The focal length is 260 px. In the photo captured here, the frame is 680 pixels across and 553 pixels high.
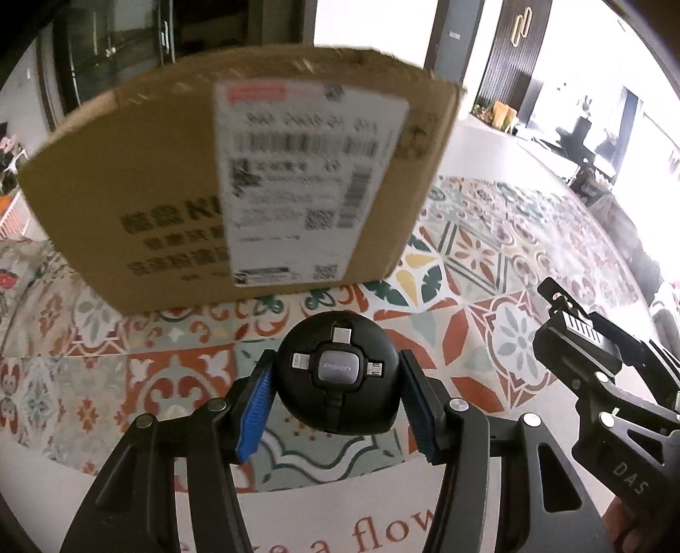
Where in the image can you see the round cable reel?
(338, 376)

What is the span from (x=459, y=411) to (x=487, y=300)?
6.78 inches

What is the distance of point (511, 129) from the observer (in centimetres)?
177.1

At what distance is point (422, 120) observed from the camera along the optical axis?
9.2 cm

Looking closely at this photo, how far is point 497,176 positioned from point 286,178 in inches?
16.54

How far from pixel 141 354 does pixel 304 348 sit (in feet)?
0.473

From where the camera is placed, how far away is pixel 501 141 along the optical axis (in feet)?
1.621

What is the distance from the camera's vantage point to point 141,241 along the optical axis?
0.112m

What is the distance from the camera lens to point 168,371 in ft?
0.489

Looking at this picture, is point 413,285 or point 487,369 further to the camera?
point 413,285

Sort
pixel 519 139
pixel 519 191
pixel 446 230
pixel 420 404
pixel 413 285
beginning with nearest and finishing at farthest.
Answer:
pixel 420 404 → pixel 413 285 → pixel 446 230 → pixel 519 191 → pixel 519 139

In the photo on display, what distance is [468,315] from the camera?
0.651 ft

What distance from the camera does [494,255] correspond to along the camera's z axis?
0.243m

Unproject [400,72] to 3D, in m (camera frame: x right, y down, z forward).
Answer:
(0.024, -0.083, 0.073)

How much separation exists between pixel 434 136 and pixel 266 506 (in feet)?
0.715

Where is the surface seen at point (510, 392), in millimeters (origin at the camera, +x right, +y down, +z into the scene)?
(138, 82, 162)

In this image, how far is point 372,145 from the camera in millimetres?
101

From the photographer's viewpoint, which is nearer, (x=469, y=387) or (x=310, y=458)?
(x=310, y=458)
